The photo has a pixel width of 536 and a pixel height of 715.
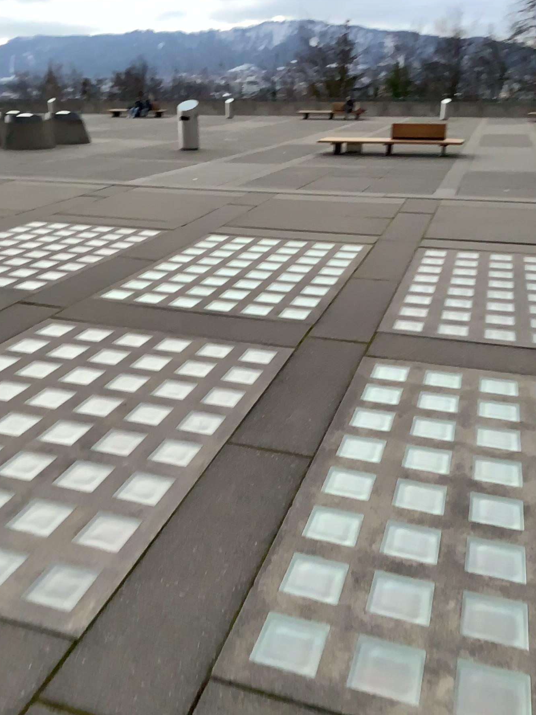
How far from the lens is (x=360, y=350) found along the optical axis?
371 cm

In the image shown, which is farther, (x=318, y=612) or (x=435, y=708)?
(x=318, y=612)

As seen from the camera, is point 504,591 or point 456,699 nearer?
point 456,699

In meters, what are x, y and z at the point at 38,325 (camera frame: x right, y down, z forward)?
(-1.47, -0.20, 4.09)

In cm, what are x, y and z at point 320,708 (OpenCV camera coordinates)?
(13, 87, 159)

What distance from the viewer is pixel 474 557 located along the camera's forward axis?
210cm

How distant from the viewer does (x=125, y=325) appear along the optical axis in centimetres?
407

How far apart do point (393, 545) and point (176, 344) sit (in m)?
2.01

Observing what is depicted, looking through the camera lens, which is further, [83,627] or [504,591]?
[504,591]

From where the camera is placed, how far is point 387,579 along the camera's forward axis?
202cm

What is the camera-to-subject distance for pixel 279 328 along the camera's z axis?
13.2ft

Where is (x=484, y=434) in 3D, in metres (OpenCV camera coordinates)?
(0.94, 0.34, 2.82)

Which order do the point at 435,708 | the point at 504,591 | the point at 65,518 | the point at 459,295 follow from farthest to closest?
the point at 459,295, the point at 65,518, the point at 504,591, the point at 435,708

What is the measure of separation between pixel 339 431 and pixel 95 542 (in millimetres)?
1178

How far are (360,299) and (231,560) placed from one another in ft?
9.03

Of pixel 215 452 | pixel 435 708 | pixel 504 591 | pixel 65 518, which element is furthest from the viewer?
pixel 215 452

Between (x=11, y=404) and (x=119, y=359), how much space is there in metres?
0.67

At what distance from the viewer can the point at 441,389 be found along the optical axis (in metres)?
3.25

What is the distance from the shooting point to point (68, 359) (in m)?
3.61

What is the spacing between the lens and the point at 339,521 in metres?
2.29

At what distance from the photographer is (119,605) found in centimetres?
191

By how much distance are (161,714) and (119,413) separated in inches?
63.8

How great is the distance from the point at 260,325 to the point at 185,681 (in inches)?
103
